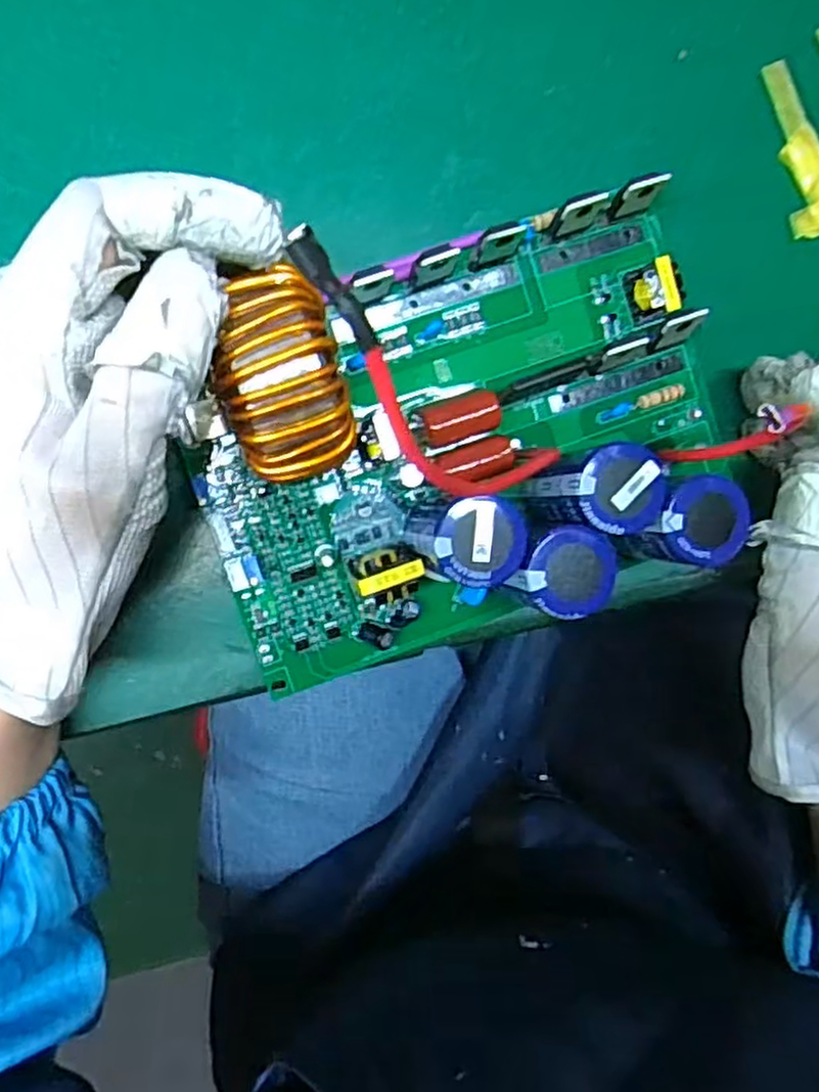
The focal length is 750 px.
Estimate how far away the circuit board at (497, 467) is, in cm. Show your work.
Opposite edges: (220, 564), (804, 412)
Physical size ≈ 20.4 cm
Apparent size = √((804 - 220)² + (564 - 412)²) = 603 px
Depth = focal length × physical size / apparent size = 750 × 20.4 / 603 = 25.4 cm
